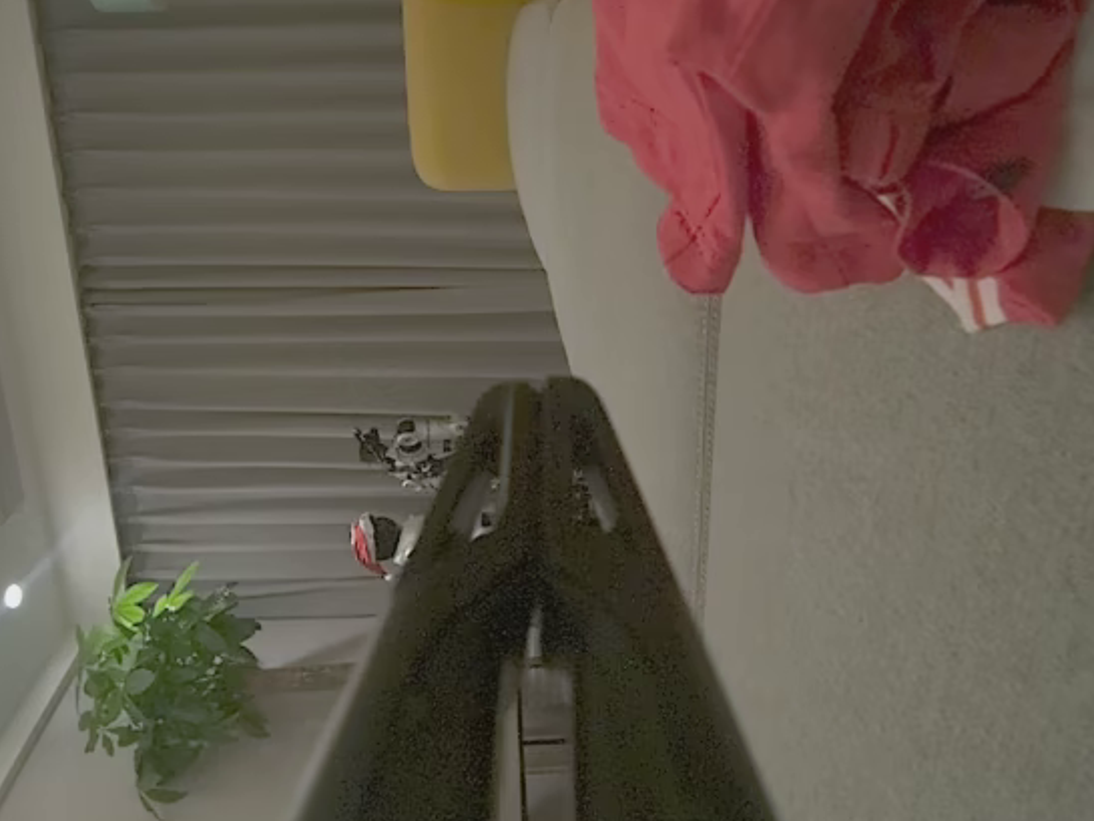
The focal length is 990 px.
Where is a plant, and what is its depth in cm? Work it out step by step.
Position in the image: (167, 657)
Edges: (85, 733), (238, 617)
Size in the image = √((238 - 85)² + (733 - 617)²) = 192 px
True size ≈ 67.4 cm
Depth = focal length · true size / size in the image = 990 · 67.4 / 192 = 347.5 cm
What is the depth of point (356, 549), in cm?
438.8
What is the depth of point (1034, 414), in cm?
19.8
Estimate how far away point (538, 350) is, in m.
4.135
